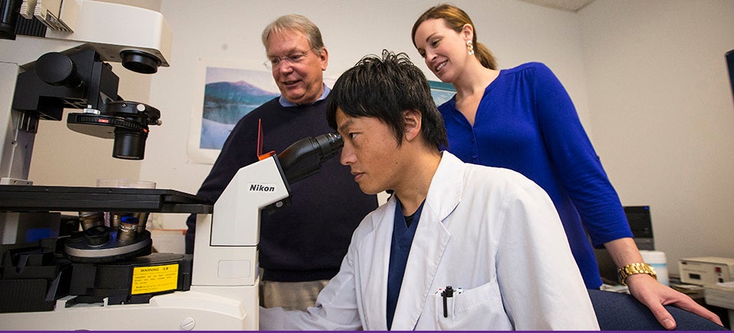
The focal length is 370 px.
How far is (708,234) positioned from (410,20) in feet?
7.28

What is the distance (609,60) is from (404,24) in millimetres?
1571

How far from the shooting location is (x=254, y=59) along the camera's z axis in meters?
2.12

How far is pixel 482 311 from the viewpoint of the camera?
27.1 inches

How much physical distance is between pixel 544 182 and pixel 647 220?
60.7 inches

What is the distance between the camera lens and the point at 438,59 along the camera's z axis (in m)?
1.18

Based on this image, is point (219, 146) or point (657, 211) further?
point (657, 211)

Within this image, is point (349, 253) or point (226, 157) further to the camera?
point (226, 157)

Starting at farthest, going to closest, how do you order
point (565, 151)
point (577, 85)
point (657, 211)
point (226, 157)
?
point (577, 85)
point (657, 211)
point (226, 157)
point (565, 151)

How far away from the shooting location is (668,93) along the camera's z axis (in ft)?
7.77

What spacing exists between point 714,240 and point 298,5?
9.17 feet

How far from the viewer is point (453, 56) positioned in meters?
1.17

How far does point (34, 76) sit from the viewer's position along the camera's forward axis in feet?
2.37

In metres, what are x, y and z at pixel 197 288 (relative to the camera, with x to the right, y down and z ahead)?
(-0.30, 0.22, 0.65)

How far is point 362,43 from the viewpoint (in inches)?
92.7

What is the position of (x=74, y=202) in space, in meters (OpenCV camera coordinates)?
(-0.46, 0.06, 0.59)

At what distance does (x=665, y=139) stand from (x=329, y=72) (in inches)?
86.1

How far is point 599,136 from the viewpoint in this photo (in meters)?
2.81

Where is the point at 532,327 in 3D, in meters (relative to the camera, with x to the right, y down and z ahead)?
(0.29, 0.28, 0.64)

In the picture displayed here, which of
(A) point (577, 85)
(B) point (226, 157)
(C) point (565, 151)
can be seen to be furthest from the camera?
(A) point (577, 85)

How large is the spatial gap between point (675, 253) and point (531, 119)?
2022mm

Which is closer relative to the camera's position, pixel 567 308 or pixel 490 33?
pixel 567 308

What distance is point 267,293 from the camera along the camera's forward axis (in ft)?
4.19
